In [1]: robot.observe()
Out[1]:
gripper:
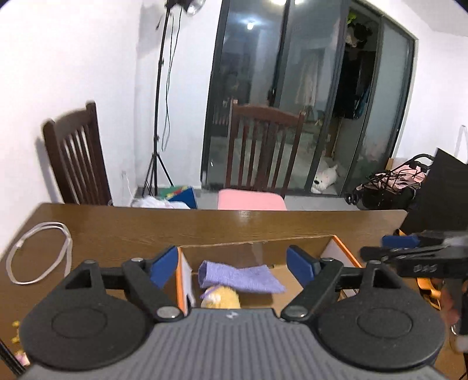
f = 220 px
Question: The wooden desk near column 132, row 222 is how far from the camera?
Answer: 499 mm

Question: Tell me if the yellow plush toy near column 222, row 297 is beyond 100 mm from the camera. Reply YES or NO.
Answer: YES

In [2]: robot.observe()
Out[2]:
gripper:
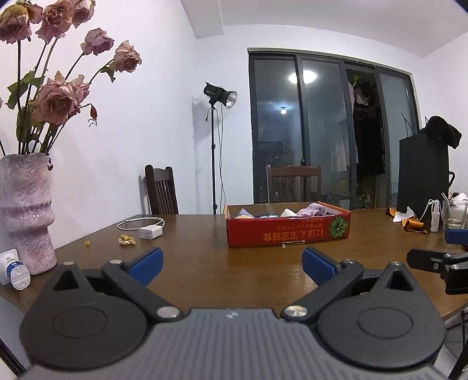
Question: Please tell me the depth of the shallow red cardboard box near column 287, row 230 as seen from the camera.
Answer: 522 mm

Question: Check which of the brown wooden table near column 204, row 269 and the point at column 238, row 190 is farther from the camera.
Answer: the point at column 238, row 190

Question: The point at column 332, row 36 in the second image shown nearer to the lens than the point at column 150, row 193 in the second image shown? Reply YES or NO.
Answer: NO

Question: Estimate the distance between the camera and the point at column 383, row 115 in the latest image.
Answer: 2141 mm

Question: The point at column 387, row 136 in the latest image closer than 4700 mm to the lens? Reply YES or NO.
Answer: YES

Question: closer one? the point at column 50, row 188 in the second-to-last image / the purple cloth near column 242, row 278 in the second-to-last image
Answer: the purple cloth near column 242, row 278 in the second-to-last image

